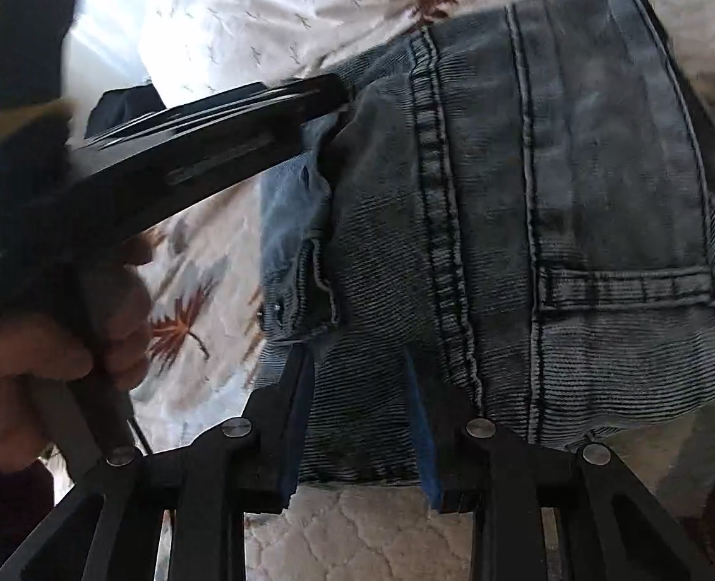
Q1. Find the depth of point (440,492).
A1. It's about 2.6 in away.

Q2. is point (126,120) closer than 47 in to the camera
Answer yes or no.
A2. Yes.

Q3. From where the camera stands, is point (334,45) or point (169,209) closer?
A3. The closer one is point (169,209).

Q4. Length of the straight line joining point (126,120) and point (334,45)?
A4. Approximately 17.2 in.

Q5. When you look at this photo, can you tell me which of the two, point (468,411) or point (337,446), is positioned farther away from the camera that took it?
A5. Point (337,446), I'd say.

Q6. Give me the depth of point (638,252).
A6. Approximately 3.5 in.

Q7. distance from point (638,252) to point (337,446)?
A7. Straight line: 4.3 in.

